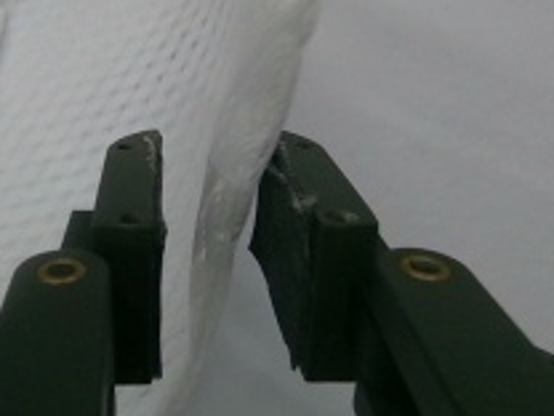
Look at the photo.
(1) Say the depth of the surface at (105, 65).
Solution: 6.6 in
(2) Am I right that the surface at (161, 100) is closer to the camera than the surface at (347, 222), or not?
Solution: Nope
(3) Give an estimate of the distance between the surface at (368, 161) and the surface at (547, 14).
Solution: 2.6 in
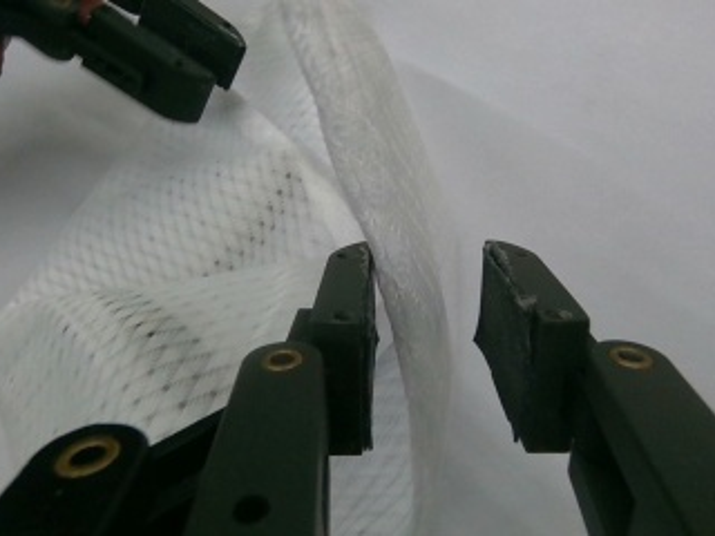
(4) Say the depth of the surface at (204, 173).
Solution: 9.0 in
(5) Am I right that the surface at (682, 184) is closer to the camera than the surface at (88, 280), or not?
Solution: Yep
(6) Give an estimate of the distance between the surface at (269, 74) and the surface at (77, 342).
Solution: 6.2 in
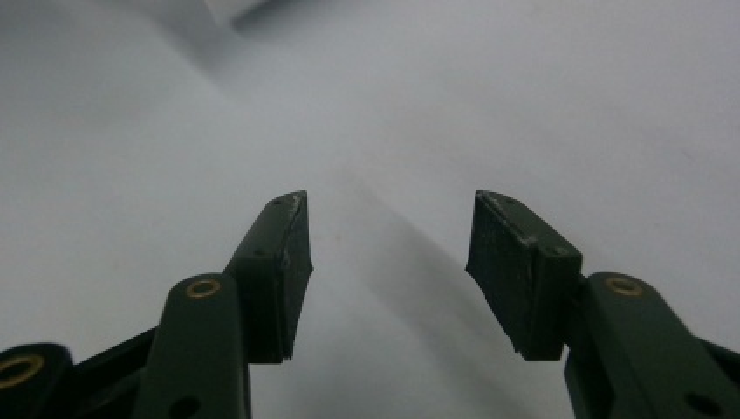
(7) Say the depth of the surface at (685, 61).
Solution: 6.2 in
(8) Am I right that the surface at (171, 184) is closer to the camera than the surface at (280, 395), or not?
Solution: Nope
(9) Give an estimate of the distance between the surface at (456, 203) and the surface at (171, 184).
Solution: 4.5 in
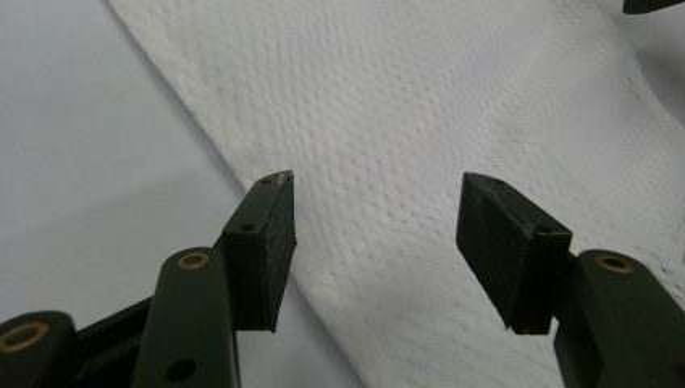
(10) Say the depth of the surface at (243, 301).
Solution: 2.9 in
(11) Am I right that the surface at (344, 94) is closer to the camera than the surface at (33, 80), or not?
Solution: Nope
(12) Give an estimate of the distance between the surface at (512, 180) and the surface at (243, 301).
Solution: 6.3 in
